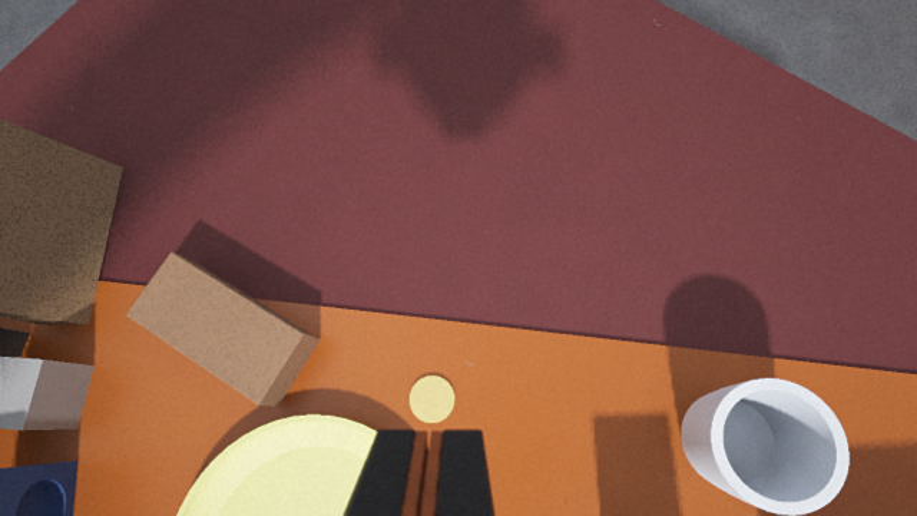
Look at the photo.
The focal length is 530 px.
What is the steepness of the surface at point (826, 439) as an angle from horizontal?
~88°
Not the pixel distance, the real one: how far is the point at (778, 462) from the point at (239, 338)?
~26.2 cm
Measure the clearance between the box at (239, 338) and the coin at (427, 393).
~5.8 cm
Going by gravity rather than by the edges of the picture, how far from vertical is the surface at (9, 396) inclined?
~90°
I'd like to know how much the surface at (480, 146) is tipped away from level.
~0°
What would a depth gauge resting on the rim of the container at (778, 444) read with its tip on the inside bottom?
~4.6 cm
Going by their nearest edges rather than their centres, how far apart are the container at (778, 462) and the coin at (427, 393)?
~11.1 cm
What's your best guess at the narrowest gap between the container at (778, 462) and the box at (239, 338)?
~18.8 cm
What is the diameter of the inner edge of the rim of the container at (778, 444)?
~4.1 cm
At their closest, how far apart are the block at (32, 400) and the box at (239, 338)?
~4.0 cm
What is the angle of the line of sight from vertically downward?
~18°
